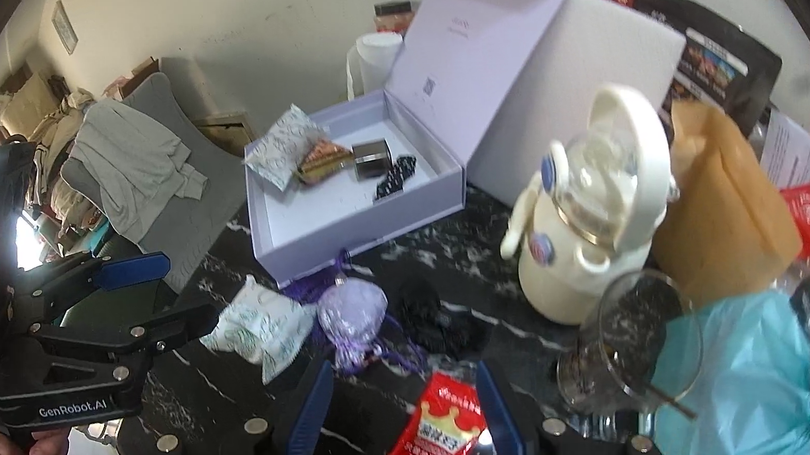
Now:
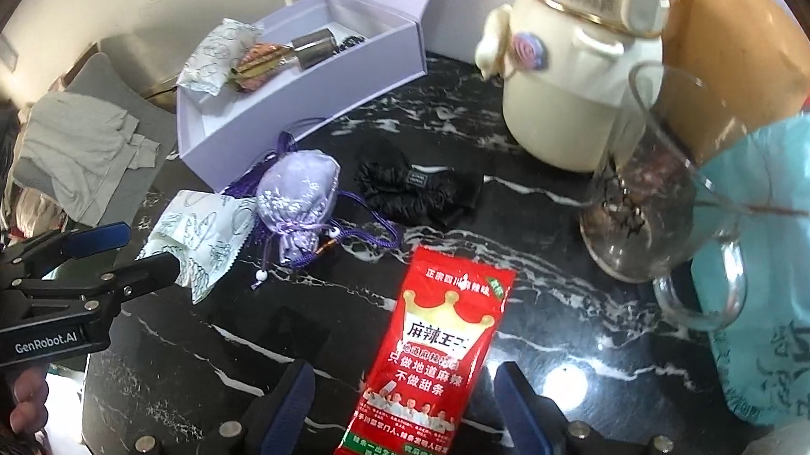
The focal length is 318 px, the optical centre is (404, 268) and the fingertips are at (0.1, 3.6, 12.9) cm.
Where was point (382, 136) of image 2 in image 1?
[422, 275]
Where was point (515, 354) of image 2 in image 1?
[490, 454]
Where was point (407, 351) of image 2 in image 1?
[418, 443]
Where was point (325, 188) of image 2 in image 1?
[375, 319]
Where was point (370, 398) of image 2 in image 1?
out of view
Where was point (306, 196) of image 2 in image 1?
[361, 324]
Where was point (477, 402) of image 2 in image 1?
out of view
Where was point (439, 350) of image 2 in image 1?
[439, 446]
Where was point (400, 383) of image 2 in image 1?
out of view
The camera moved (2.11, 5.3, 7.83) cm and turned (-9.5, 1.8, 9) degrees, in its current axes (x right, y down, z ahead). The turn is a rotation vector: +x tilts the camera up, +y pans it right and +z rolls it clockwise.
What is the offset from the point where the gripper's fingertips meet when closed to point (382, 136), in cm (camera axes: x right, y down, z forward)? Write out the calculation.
Match in image 1: (422, 275)
Lens distortion: too large to triangulate
Depth ≈ 23.8 cm
Right of the camera ≈ -1.7 cm
Down from the camera ≈ -10.6 cm
Offset = (right, down, depth) - fingertips = (-1.7, -10.6, 23.8) - (0.1, 3.6, 12.9) = (-1.8, -14.2, 10.9) cm
If I closed now, would that point be between the fingertips? no
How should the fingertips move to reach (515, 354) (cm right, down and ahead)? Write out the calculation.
Match in image 1: (490, 454)
Lens distortion: too large to triangulate
Depth ≈ 16.8 cm
Right of the camera ≈ 6.4 cm
Down from the camera ≈ 4.9 cm
Offset = (right, down, depth) - fingertips = (6.4, 4.9, 16.8) - (0.1, 3.6, 12.9) = (6.3, 1.3, 3.9) cm
If I closed now, would that point be between the fingertips? no
